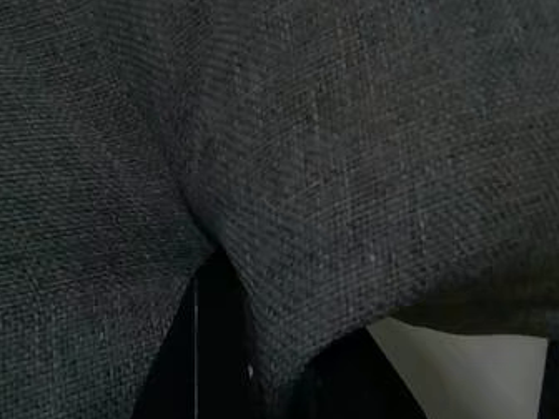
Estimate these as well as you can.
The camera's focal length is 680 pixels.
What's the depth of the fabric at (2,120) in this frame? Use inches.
3.8 in
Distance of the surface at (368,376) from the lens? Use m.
0.075 m
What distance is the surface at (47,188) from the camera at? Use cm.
9.7 cm
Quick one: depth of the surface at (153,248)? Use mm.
102 mm
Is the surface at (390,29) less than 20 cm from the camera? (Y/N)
Y
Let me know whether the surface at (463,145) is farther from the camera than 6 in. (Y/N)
N
